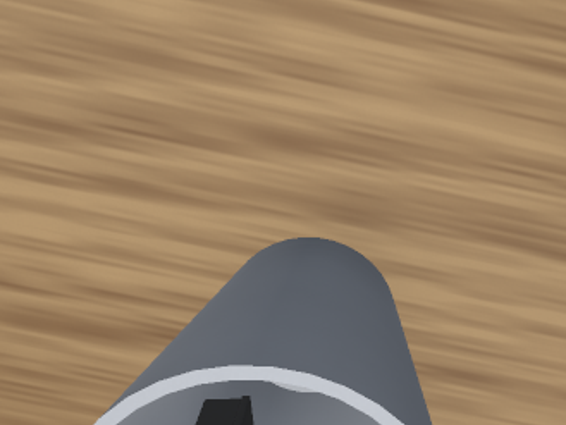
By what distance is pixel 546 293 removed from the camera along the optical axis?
0.253m

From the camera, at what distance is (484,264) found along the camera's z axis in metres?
0.253

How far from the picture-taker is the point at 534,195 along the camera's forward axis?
245 mm

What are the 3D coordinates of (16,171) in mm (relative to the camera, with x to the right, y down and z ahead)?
(-86, -13, 265)

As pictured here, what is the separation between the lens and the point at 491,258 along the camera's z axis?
0.253 m

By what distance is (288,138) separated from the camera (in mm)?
250

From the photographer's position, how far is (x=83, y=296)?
10.83 inches

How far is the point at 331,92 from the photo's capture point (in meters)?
0.244

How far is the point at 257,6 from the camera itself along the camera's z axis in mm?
239

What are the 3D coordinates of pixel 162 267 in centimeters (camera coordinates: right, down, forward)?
(-4.0, 1.9, 26.8)

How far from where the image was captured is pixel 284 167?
9.96 inches
